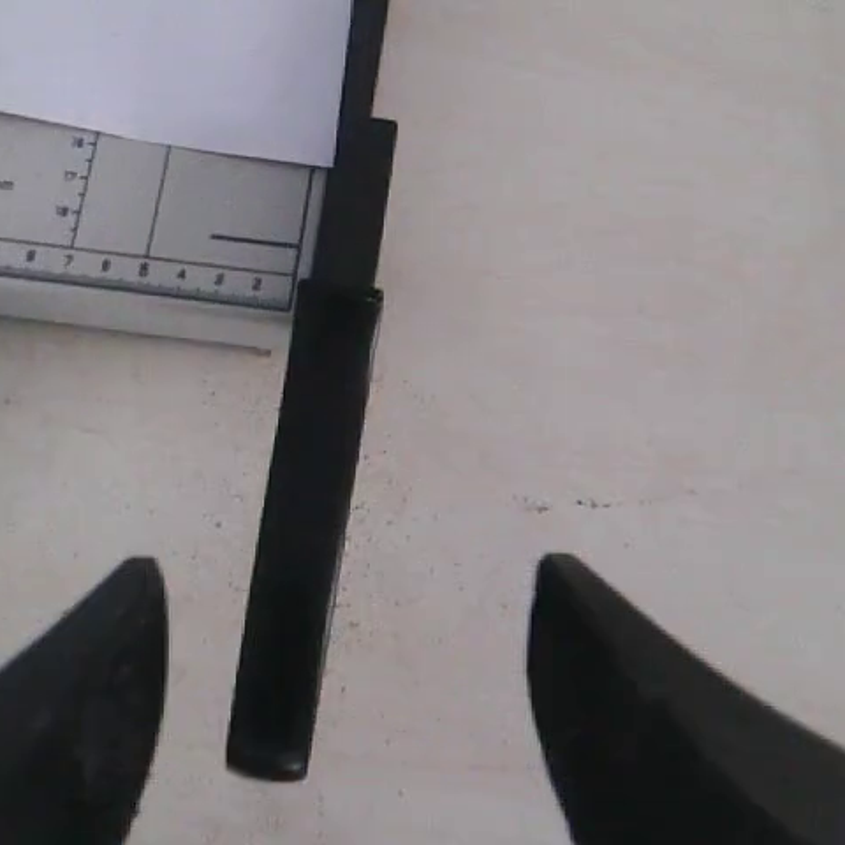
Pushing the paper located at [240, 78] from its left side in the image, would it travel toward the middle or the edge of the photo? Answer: The middle
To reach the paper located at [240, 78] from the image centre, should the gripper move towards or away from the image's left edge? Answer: Towards
